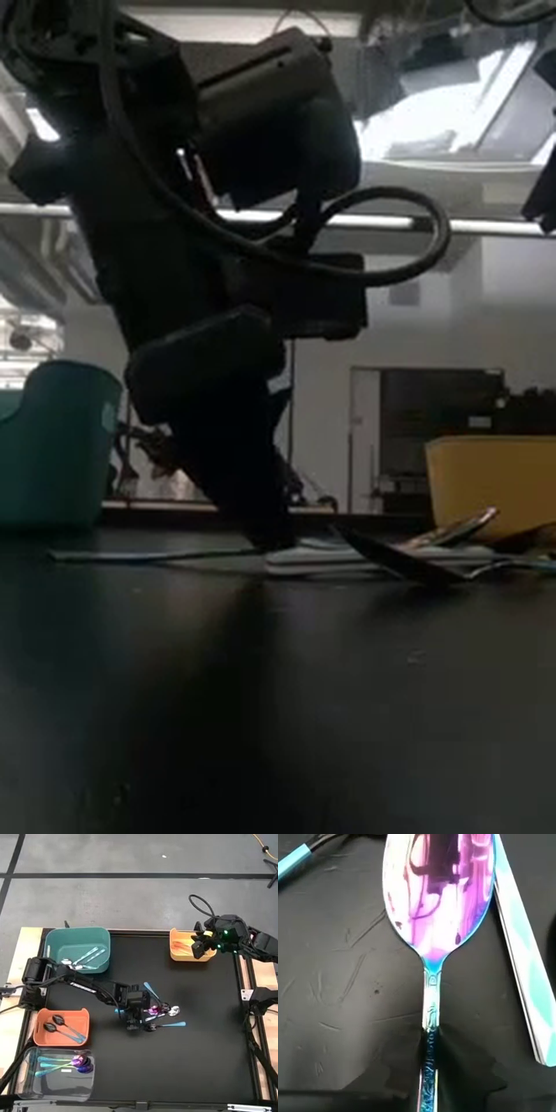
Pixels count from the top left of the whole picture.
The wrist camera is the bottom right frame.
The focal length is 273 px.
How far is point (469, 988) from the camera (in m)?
0.104
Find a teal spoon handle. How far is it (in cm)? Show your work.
Location: (532, 985)
Edges: (509, 954), (537, 946)
Size in pixels = √((537 - 509)² + (954 - 946)²) = 29 px
Physical size ≈ 1.1 cm
Distance from the camera = focal length · physical size / size in pixels = 273 · 1.1 / 29 = 10.4 cm
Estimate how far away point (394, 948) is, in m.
0.106
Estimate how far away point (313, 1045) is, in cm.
10.6
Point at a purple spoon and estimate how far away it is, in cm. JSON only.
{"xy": [440, 893], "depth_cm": 9.9}
